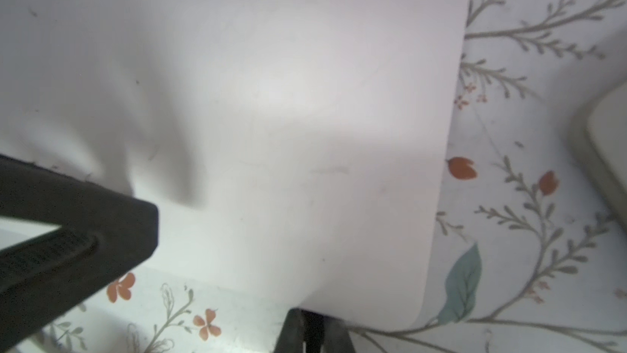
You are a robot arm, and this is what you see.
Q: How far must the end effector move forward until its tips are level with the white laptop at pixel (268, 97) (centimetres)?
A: 2.4
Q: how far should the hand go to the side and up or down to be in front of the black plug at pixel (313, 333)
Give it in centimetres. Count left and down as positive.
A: [0.1, 0.5]
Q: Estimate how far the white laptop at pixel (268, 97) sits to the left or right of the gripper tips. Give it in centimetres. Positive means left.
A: 1.6
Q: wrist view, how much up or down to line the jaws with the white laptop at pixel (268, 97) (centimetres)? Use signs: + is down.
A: -7.3
